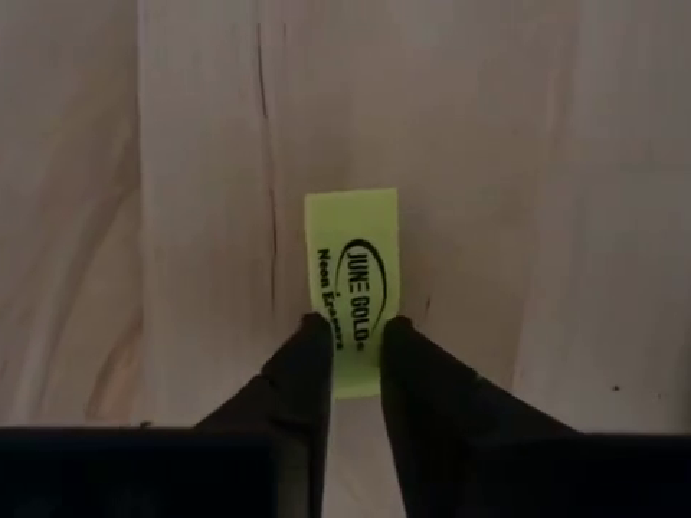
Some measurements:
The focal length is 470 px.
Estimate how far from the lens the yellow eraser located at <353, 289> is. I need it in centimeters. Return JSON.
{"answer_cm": 10.2}
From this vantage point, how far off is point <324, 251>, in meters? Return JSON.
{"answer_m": 0.100}
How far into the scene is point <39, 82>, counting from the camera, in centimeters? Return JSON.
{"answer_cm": 8.9}
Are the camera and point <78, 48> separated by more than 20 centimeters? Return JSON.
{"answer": false}
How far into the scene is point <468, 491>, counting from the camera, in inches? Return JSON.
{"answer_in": 2.3}
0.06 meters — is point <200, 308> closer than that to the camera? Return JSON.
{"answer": false}
